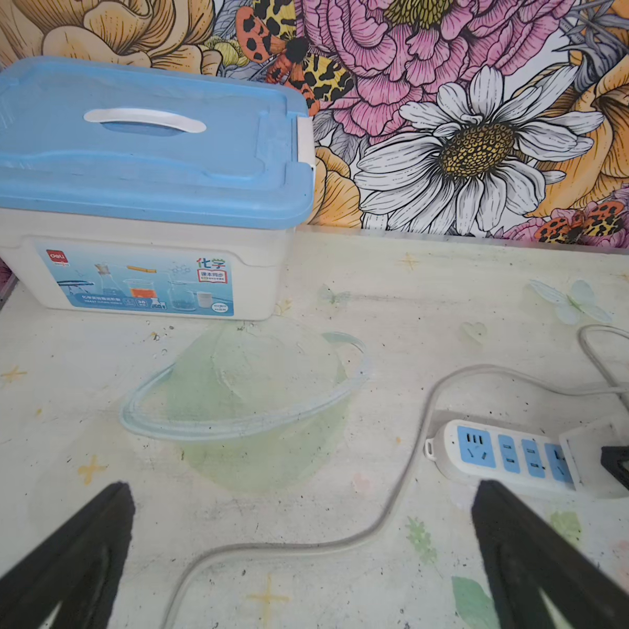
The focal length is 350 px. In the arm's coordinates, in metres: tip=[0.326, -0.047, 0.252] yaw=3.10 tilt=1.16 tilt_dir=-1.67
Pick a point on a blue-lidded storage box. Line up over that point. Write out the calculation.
Blue-lidded storage box: pixel (131, 182)
Spot straight below the gripper: (271, 576)
Error right in the picture ≈ -0.136 m
Error up in the picture ≈ 0.238 m
Picture right, in the arm's axes = (cos(yaw), sin(yaw)) = (cos(3.10), sin(3.10)) = (-0.999, 0.042)
Picture up, in the arm's axes = (-sin(yaw), cos(yaw)) = (-0.042, -0.999)
Move = error right × picture right + error up × picture up = -0.136 × (-0.999, 0.042) + 0.238 × (-0.042, -0.999) = (0.126, -0.243) m
Target = tip + move = (0.326, -0.047) + (0.126, -0.243) = (0.452, -0.290) m
Length of the move = √(0.126² + (-0.243)²) = 0.274 m
Already lined up (within 0.02 m)? 0.274 ≥ 0.02, so no
